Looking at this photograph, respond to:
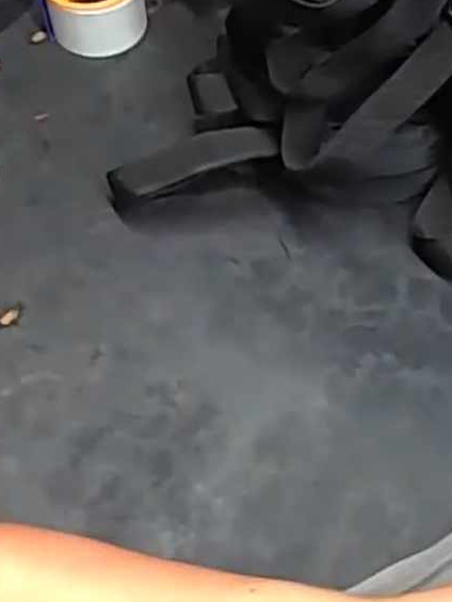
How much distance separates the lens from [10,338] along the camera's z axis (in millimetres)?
534

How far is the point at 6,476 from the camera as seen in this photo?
480 millimetres

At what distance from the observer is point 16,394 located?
19.94 inches

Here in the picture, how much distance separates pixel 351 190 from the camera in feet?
1.914

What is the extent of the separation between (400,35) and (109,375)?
274 mm

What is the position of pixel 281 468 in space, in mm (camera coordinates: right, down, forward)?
(34, 101, 469)

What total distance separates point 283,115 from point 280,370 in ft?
0.564

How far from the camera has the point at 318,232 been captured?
0.577 metres

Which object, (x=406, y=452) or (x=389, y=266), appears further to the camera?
(x=389, y=266)

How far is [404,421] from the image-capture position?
48.6 centimetres

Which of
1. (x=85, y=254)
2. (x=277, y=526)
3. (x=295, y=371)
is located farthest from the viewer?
(x=85, y=254)

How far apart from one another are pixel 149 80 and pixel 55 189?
0.136 meters

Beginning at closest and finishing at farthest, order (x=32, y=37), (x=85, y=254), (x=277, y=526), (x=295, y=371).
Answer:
(x=277, y=526) → (x=295, y=371) → (x=85, y=254) → (x=32, y=37)

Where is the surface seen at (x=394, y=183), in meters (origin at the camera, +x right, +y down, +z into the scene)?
(0.122, -0.084, 0.575)

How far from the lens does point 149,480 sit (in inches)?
18.44

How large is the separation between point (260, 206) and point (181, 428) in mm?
191

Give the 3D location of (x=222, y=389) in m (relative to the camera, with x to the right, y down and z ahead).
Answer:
(-0.002, 0.057, 0.502)

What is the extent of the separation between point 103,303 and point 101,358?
0.047 m

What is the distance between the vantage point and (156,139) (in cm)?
61.9

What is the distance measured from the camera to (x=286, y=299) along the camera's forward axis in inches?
21.43

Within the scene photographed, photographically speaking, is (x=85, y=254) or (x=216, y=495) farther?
(x=85, y=254)

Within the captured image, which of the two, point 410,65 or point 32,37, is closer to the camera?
point 410,65
